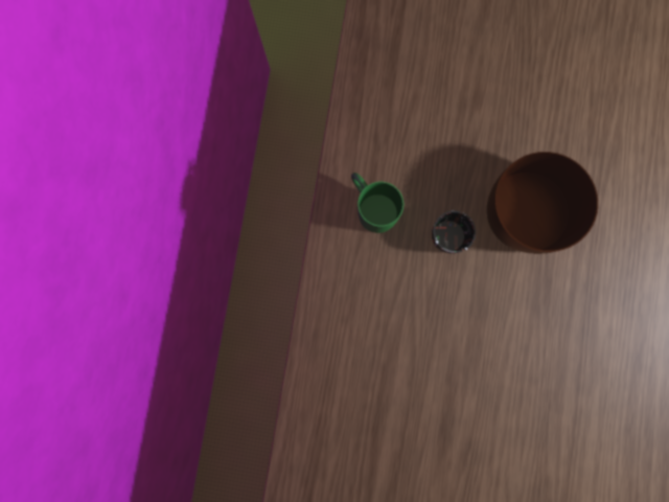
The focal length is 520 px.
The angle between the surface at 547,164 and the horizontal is 84°.
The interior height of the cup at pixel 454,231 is 5.1 cm.
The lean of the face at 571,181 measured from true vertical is 7°.
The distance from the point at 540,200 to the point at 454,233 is 15.9 cm.
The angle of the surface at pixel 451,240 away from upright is 90°.
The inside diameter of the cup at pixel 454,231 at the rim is 6.3 cm.
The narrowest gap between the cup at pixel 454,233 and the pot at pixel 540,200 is 3.0 cm.
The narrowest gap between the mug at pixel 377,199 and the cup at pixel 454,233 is 5.7 cm.
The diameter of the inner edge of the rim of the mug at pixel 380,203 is 6.8 cm.
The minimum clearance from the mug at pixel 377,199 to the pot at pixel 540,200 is 14.1 cm.
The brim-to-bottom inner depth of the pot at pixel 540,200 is 8.3 cm.
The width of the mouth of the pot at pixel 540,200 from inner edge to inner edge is 15.4 cm.
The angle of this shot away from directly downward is 7°.
